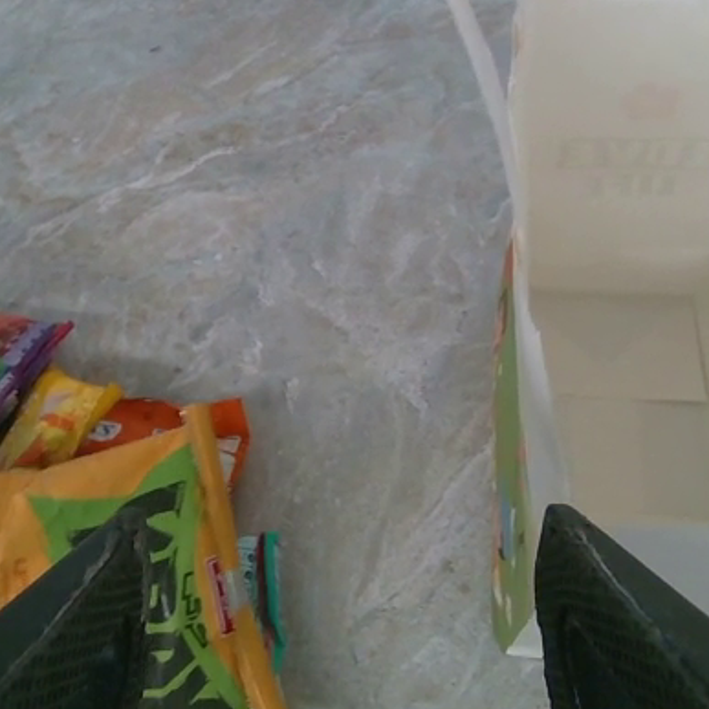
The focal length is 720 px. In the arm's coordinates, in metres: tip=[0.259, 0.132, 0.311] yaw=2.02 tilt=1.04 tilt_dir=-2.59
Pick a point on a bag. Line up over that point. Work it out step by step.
Bag: at (616, 154)
Going straight down, the gripper lands at: (447, 691)
Gap right in the picture ≈ 0.105 m
Gap up in the picture ≈ 0.217 m
Picture right, in the arm's axes = (cos(yaw), sin(yaw)) = (cos(2.02), sin(2.02)) = (-0.434, 0.901)
Picture up, in the arm's axes = (-sin(yaw), cos(yaw)) = (-0.901, -0.434)
Move = gap right × picture right + gap up × picture up = 0.105 × (-0.434, 0.901) + 0.217 × (-0.901, -0.434) = (-0.241, 0.000) m
Goal = tip + move = (0.259, 0.132) + (-0.241, 0.000) = (0.018, 0.132) m
Length of the move = √((-0.241)² + 0.000²) = 0.241 m
Already lined up (within 0.02 m)? 0.241 ≥ 0.02, so no
